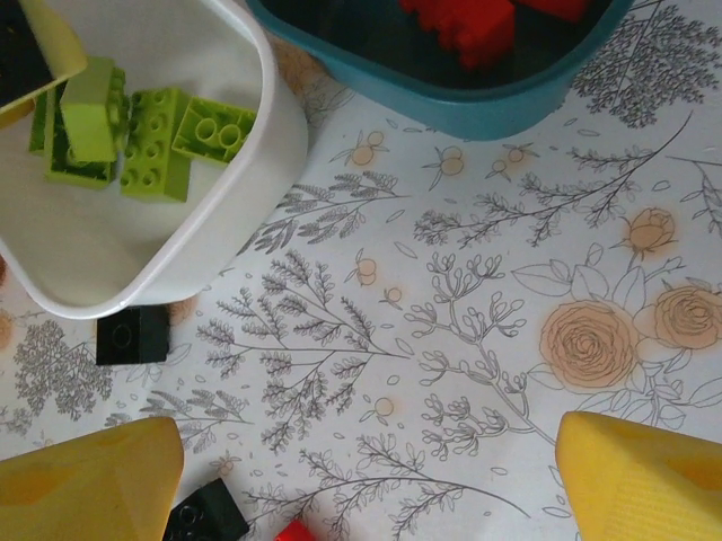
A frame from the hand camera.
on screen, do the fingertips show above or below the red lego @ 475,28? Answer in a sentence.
In the photo, the fingertips are below the red lego @ 475,28.

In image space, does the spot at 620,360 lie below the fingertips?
No.

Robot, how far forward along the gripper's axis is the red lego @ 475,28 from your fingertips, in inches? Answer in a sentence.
The along-axis distance from the fingertips to the red lego @ 475,28 works out to 5.7 inches.

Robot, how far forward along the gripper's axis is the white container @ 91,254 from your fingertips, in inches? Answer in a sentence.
The along-axis distance from the fingertips to the white container @ 91,254 works out to 6.4 inches.

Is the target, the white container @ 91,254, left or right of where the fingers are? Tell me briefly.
Measured against the claw, the white container @ 91,254 lies left.

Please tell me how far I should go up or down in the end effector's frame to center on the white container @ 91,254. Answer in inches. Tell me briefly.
It's 1.0 inches down.

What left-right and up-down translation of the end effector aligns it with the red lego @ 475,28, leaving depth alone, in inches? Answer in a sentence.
To point right at the red lego @ 475,28, I need to shift 1.9 inches right and 3.4 inches up.

